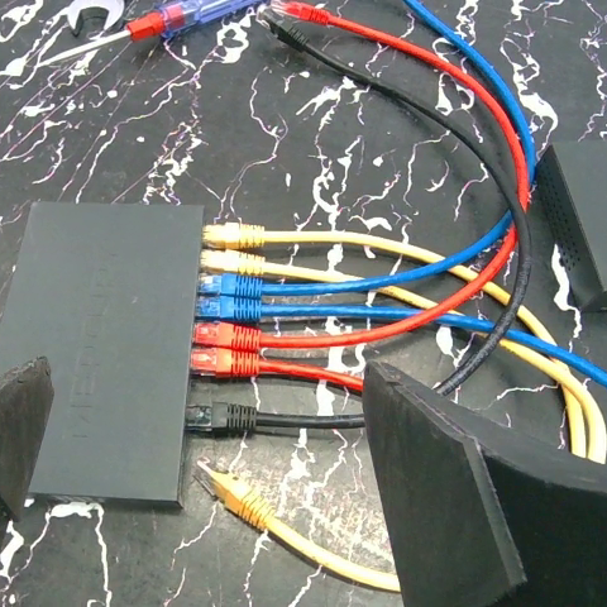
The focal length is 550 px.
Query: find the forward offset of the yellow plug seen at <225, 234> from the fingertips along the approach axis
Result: Roughly 5.8 inches
